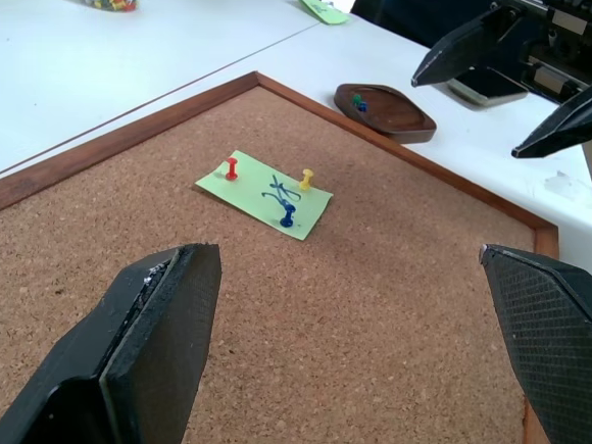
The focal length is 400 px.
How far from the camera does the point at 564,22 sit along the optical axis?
8.51 inches

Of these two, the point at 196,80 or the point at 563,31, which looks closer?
the point at 563,31

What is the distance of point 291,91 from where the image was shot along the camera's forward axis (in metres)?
0.376

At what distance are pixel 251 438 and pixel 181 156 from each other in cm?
18.3

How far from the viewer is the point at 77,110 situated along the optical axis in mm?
276

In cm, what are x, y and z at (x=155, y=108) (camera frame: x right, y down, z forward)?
(-10.6, -8.6, 30.5)

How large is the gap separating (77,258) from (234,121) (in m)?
0.169

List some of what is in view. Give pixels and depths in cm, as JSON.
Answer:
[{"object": "tray", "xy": [386, 112], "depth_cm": 40.7}]

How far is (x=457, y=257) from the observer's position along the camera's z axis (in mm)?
263

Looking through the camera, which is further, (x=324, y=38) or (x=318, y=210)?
(x=324, y=38)

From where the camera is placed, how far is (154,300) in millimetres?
69

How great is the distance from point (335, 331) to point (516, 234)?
19.3 cm

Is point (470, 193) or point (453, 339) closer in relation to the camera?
point (453, 339)

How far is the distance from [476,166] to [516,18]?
0.171 meters

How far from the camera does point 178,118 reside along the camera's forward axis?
298 mm

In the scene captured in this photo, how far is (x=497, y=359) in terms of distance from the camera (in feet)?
0.677

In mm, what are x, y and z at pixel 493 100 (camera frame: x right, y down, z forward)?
(260, -160, 518)

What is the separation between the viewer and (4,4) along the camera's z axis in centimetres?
36.9
